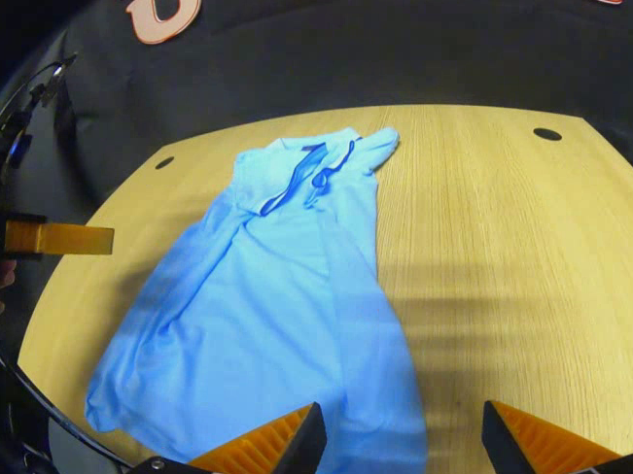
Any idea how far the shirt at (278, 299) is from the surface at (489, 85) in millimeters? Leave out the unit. 574
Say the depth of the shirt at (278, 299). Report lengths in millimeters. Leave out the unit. 270
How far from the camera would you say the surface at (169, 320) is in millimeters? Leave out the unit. 286
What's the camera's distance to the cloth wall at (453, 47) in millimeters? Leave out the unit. 431
